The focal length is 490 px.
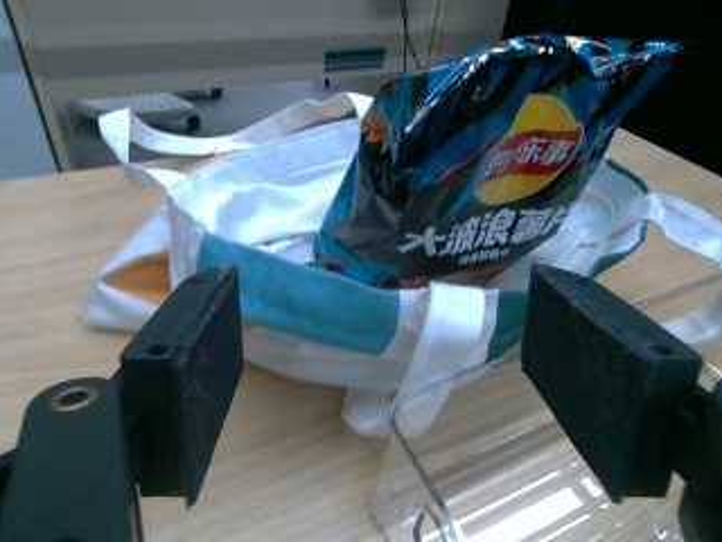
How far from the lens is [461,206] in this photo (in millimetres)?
241

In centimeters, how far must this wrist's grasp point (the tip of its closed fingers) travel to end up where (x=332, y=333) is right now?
10.0

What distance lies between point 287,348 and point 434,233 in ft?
0.30

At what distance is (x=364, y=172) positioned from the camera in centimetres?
26.0

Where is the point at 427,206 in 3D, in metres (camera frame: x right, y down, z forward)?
(0.031, -0.030, 0.230)

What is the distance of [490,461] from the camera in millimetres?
267

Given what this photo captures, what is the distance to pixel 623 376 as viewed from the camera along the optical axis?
0.07m

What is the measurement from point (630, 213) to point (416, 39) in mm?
1453

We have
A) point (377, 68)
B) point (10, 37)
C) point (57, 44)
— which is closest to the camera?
point (10, 37)

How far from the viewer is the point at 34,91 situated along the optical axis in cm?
115.3

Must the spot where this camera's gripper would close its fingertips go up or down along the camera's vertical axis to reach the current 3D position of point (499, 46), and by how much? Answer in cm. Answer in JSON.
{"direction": "up", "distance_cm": 9.8}

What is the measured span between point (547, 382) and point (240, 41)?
1.45 meters

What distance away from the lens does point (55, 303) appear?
31.9 centimetres

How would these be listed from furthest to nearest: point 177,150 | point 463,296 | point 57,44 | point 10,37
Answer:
1. point 57,44
2. point 10,37
3. point 177,150
4. point 463,296

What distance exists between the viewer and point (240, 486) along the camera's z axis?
23.9 centimetres

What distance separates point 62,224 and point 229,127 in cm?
156.4

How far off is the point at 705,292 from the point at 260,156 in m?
0.30

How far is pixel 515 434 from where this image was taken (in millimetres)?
283

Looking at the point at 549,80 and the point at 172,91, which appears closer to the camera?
the point at 549,80

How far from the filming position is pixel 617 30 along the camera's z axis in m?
1.41

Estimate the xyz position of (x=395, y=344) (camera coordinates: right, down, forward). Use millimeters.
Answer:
(15, 32, 214)

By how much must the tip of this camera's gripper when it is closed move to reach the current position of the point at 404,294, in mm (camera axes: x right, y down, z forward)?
(15, 2, 91)

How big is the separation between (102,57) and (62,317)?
1.15 meters

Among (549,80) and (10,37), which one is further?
(10,37)

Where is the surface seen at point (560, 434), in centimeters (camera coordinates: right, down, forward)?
(11.4, 9.4, 28.6)

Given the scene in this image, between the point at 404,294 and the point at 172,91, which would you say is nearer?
the point at 404,294

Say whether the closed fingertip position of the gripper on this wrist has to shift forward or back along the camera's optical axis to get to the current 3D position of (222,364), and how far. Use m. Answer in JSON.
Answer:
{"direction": "back", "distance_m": 0.027}
